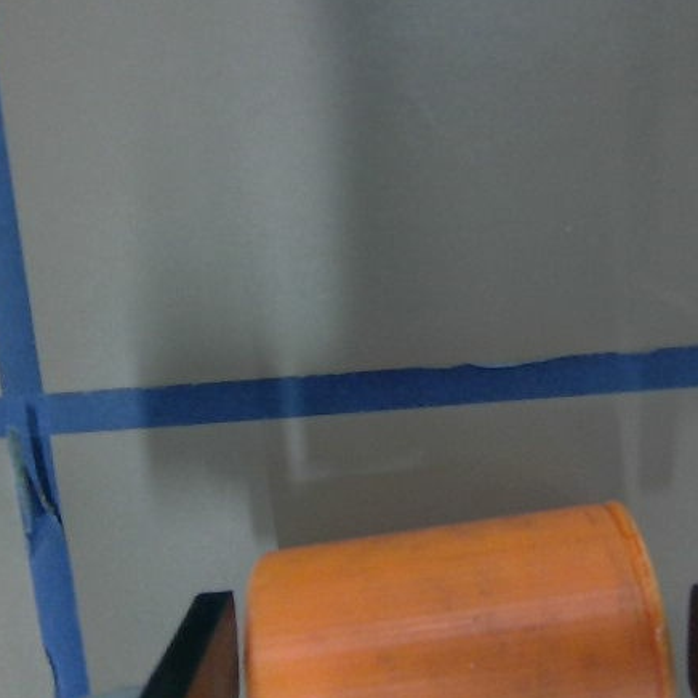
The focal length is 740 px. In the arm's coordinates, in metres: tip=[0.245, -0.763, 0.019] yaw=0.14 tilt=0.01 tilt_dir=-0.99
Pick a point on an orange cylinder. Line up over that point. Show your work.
Orange cylinder: at (458, 626)
Where the gripper would land: (455, 605)
Gap right in the image ≈ -0.001 m
Gap up in the image ≈ 0.003 m
Image right, in the arm's axes = (cos(yaw), sin(yaw)) = (cos(0.14), sin(0.14)) = (0.990, 0.140)
Image up, in the arm's axes = (-sin(yaw), cos(yaw)) = (-0.140, 0.990)
Move = gap right × image right + gap up × image up = -0.001 × (0.990, 0.140) + 0.003 × (-0.140, 0.990) = (-0.001, 0.003) m
Goal = tip + move = (0.245, -0.763) + (-0.001, 0.003) = (0.244, -0.760) m
Distance to move = √((-0.001)² + 0.003²) = 0.003 m
Already lined up (within 0.02 m)? 0.003 < 0.02, so yes
